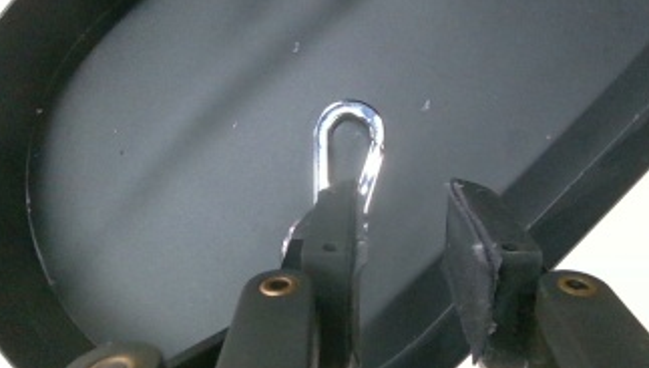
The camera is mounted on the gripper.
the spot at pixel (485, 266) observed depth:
8 centimeters
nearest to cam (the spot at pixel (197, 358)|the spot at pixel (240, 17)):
the spot at pixel (197, 358)
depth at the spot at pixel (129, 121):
15 centimeters
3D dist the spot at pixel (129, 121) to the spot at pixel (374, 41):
9 centimeters
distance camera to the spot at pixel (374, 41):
15 centimeters
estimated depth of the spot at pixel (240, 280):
15 centimeters
